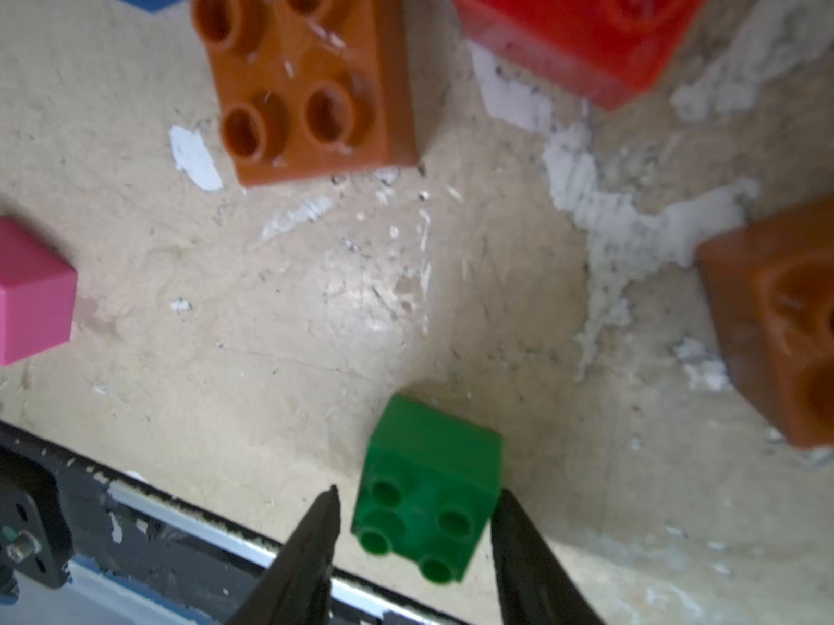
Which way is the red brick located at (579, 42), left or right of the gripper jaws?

Right, as far as I can tell.

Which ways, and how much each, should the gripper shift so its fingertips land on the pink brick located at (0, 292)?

Travel 4.7 inches to the left, 1.9 inches up and 1.1 inches forward.

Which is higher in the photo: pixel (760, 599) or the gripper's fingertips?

The gripper's fingertips are higher in the photo.

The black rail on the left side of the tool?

yep

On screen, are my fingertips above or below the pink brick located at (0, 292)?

The fingertips appear below the pink brick located at (0, 292) in the photo.

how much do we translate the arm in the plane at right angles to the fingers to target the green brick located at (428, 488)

Correction is 0.1 inches to the right and 0.7 inches up.

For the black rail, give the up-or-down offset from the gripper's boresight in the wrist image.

Jog 2.3 inches down.

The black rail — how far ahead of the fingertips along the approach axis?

1.6 inches in the pointing direction.

